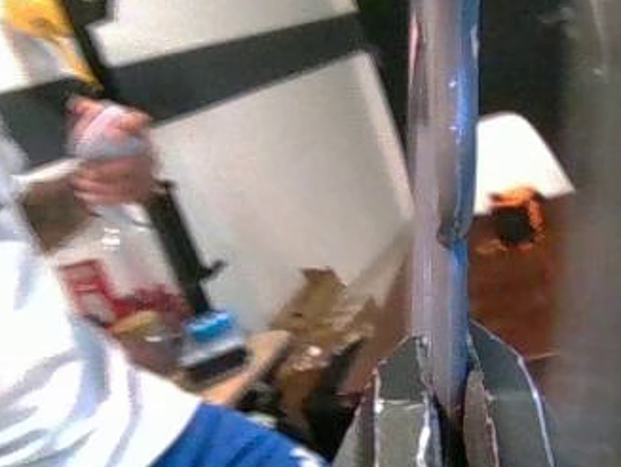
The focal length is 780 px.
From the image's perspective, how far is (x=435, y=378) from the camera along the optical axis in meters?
0.092

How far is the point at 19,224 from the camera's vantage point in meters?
0.791

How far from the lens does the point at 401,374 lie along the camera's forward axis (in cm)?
9.2

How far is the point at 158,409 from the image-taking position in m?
0.818

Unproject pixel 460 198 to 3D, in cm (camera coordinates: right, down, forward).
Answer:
(1.9, -0.5, 9.8)

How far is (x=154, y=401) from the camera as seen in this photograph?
2.710ft

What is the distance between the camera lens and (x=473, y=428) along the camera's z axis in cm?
8.5

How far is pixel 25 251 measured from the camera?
2.570 feet

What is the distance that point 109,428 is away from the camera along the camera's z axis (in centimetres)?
77.5

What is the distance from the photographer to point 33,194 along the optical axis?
3.053ft

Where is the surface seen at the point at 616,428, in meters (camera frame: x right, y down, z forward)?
(0.058, 0.037, 0.142)
